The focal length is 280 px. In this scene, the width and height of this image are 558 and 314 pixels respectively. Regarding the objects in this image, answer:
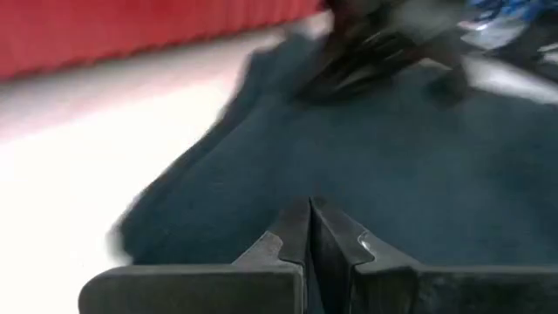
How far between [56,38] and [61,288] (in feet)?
0.62

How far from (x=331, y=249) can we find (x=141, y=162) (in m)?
0.19

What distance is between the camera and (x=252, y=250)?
0.07 metres

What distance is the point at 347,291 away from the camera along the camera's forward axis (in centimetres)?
6.2

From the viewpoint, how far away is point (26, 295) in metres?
0.15

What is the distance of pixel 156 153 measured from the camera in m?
0.23

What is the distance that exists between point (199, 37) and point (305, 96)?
0.15 metres

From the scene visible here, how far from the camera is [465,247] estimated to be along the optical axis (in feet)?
0.56

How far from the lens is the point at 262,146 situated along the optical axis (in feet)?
0.71

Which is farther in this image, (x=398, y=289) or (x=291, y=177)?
(x=291, y=177)

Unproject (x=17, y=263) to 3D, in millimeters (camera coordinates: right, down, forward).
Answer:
(-150, 59, 159)

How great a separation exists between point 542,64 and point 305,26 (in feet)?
1.16

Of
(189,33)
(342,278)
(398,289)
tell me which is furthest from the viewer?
(189,33)

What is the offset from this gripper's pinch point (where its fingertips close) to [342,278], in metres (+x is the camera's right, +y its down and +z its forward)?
(0.004, 0.008, -0.045)

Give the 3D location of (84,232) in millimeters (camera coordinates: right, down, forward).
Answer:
(-124, 46, 175)

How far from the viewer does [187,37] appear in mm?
304

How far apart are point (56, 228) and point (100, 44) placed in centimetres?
16.3

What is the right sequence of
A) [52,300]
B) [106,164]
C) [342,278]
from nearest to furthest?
1. [342,278]
2. [52,300]
3. [106,164]

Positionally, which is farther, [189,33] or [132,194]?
[189,33]

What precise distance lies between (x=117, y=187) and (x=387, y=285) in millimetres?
207

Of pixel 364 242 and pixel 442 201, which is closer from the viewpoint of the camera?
pixel 364 242

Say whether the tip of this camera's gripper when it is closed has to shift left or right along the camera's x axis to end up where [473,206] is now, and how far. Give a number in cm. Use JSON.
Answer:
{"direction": "right", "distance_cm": 12.3}

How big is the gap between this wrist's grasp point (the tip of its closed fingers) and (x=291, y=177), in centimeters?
8.8

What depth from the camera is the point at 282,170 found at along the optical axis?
20.1cm

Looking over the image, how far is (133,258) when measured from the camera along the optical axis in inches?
6.18

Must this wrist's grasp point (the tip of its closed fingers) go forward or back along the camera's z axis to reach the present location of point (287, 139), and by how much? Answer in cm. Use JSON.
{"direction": "forward", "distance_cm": 11.2}

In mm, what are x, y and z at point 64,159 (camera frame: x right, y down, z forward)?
(-163, 0, 209)
